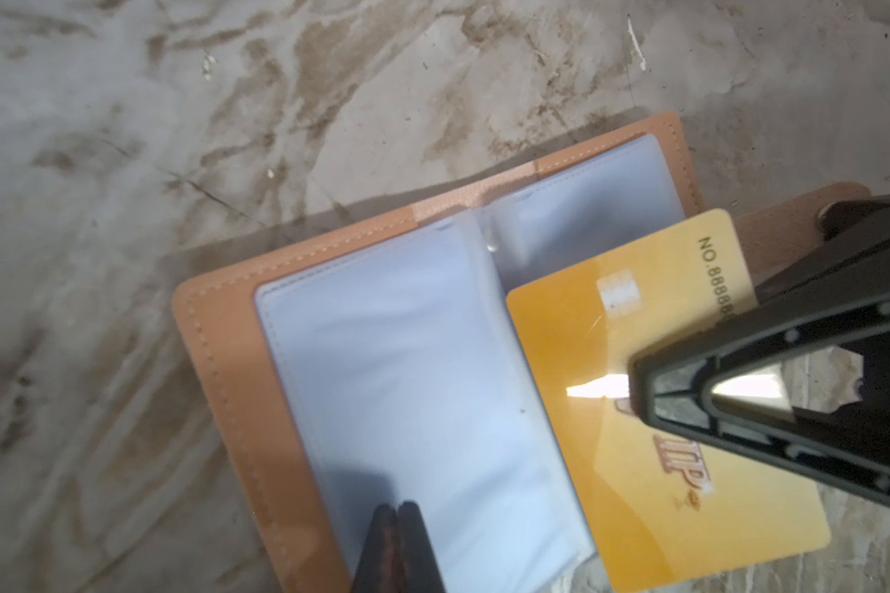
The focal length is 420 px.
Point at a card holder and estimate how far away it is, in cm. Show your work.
Position in the image: (397, 354)
Edges: (449, 218), (582, 559)
Size in the image = sqrt((582 - 449)**2 + (559 - 218)**2) = 366 px
Physical size ~ 9.5 cm
Distance from the camera = focal length * physical size / size in the image = 420 * 9.5 / 366 = 10.9 cm
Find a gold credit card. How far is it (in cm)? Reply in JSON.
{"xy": [688, 510], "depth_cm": 10.9}
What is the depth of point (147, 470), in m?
0.09
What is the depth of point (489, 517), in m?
0.11
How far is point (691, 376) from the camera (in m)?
0.10
